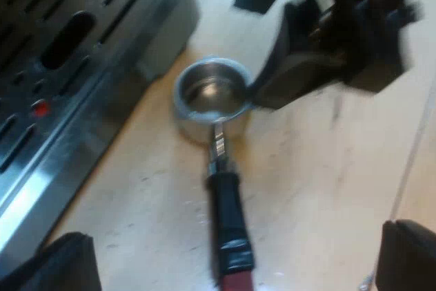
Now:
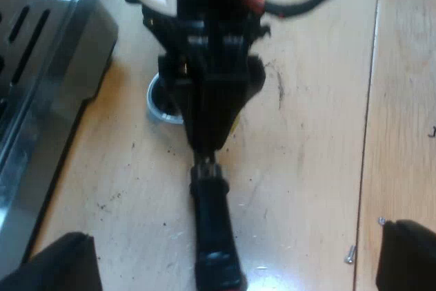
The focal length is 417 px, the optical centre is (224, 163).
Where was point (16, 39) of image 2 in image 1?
[111, 3]
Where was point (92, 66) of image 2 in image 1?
[170, 45]
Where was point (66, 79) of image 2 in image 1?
[146, 51]
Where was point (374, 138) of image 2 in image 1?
[415, 180]
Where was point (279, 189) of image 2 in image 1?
[313, 204]
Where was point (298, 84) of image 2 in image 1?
[354, 111]
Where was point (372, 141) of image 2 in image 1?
[412, 182]
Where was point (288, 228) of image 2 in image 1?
[312, 242]
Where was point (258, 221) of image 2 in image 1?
[286, 228]
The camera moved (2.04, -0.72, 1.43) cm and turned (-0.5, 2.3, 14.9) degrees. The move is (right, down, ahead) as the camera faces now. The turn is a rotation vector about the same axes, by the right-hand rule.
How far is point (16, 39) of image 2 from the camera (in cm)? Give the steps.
Match in image 1: (111, 3)
Lens distortion: small
Corrected for the turn = (111, 3) rotated by (0.5, -2.3, -14.9) degrees = (54, 34)
Parallax in x = 54 − 16 = 38 px
Pixels from centre = 54 − 224 = -170 px
Depth = (focal length × move right − pixels from centre × move ahead) ÷ parallax = (417 × 2.04 − (-170) × 1.43) ÷ 38 = (850.68 − (-243.1)) ÷ 38 = 1093.78 ÷ 38 = 28.8 cm
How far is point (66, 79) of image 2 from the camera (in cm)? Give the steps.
Match in image 1: (146, 51)
Lens distortion: small
Corrected for the turn = (146, 51) rotated by (0.5, -2.3, -14.9) degrees = (101, 72)
Parallax in x = 101 − 66 = 35 px
Pixels from centre = 101 − 224 = -123 px
Depth = (focal length × move right − pixels from centre × move ahead) ÷ parallax = (417 × 2.04 − (-123) × 1.43) ÷ 35 = (850.68 − (-175.89)) ÷ 35 = 1026.57 ÷ 35 = 29.3 cm
